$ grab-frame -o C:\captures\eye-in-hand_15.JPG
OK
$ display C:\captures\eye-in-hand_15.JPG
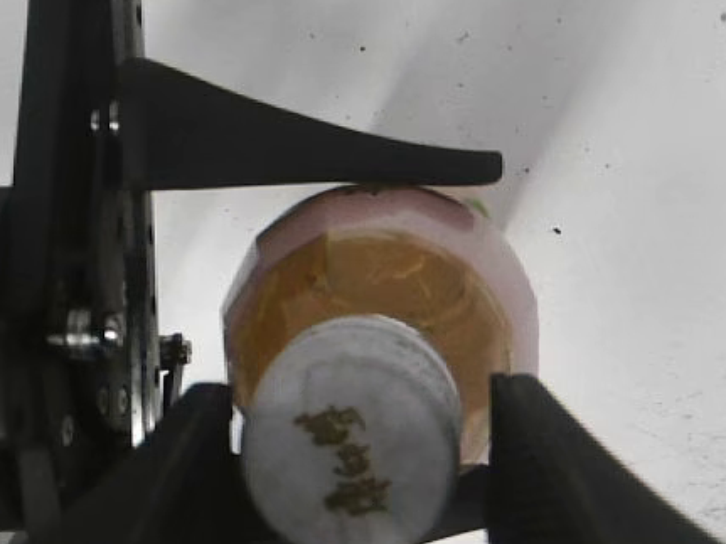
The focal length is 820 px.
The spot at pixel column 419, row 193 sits 16.6 centimetres from the camera.
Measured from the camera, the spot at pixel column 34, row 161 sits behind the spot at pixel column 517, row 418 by 4.5 centimetres.
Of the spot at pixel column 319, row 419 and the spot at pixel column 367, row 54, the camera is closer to the spot at pixel column 319, row 419.
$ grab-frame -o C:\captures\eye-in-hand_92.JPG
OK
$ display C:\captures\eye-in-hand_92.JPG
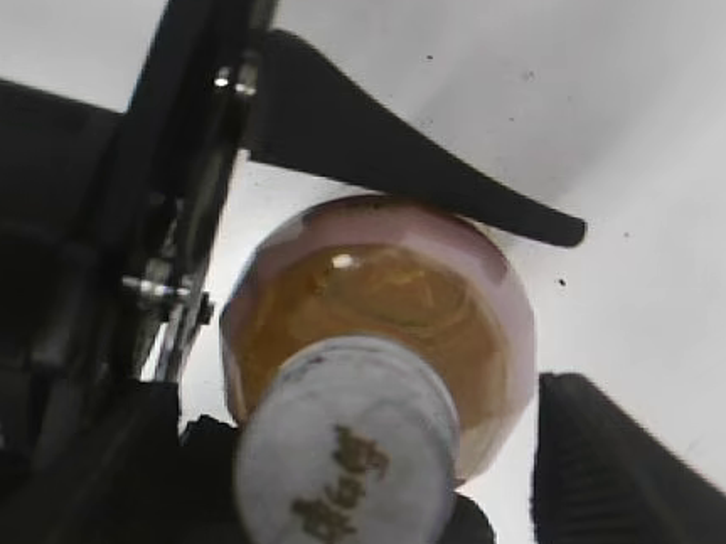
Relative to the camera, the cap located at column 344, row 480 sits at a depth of 10.3 centimetres.
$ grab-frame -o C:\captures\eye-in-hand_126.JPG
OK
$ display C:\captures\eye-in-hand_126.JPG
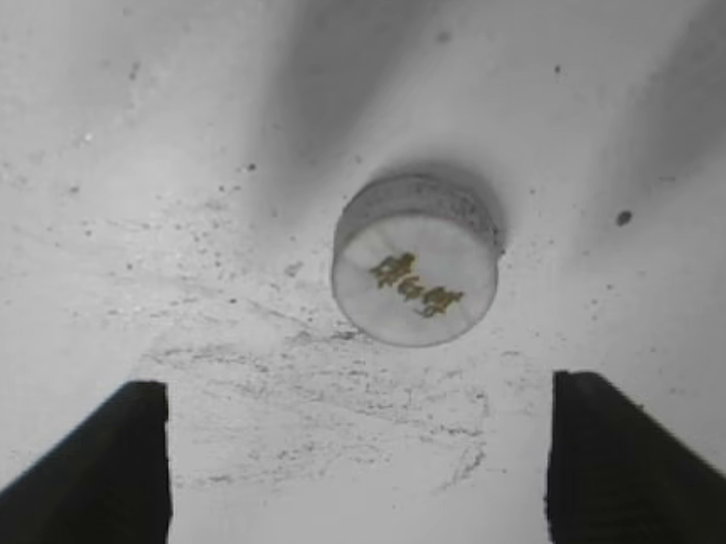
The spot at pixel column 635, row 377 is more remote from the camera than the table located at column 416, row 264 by 2.5 centimetres.
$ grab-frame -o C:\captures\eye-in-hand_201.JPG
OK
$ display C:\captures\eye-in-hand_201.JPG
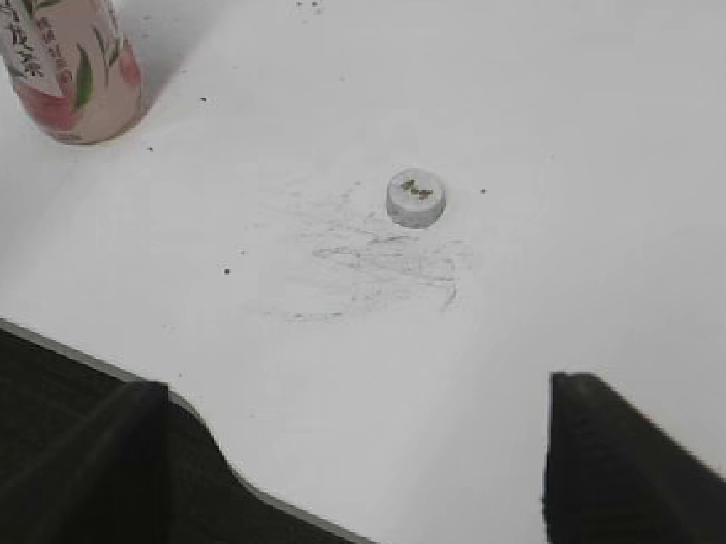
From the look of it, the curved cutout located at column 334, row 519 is 34.0 centimetres from the camera.
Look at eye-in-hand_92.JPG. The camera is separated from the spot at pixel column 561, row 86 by 30.6 centimetres.
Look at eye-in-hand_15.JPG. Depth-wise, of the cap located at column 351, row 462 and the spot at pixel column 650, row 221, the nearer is the cap located at column 351, row 462.
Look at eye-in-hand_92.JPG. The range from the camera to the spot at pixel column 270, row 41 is 14.5 centimetres.
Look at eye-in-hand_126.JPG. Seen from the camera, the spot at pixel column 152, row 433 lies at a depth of 11.0 centimetres.
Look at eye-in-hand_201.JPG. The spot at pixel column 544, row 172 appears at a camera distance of 43.6 centimetres.
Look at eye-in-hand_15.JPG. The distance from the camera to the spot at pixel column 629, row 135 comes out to 30.2 centimetres.
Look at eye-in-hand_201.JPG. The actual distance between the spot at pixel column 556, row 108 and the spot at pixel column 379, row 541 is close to 25.6 centimetres.
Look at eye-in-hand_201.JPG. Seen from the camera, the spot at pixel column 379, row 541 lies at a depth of 33.5 centimetres.
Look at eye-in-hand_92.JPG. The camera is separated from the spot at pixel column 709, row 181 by 30.7 centimetres.
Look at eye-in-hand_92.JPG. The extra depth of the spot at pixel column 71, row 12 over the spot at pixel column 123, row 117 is 17.5 centimetres.
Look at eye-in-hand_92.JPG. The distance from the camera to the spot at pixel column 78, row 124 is 14.1 centimetres.
